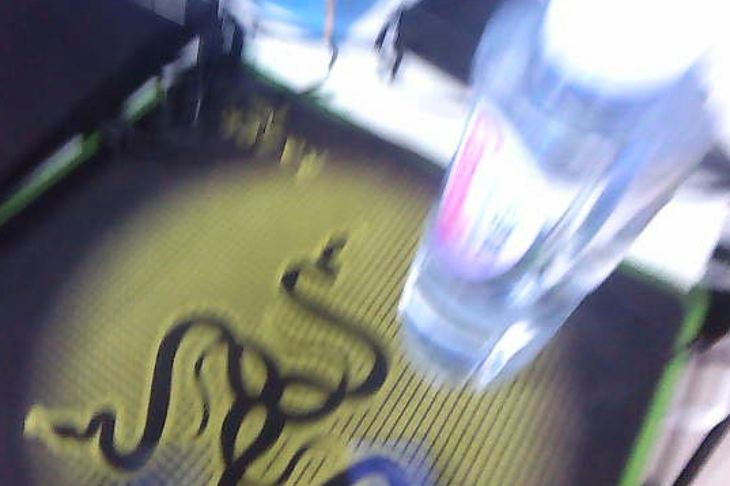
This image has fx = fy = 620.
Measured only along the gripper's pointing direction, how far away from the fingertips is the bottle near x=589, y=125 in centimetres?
In the gripper's forward direction, the gap from the tips to the bottle near x=589, y=125 measures 6 cm.
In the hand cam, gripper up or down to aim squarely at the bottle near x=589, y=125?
From the wrist cam's viewpoint, getting the tool on the bottle near x=589, y=125 means going up.
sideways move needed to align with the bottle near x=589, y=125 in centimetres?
Centering the tool tip on the bottle near x=589, y=125 calls for a sideways translation of 6 cm to the right.
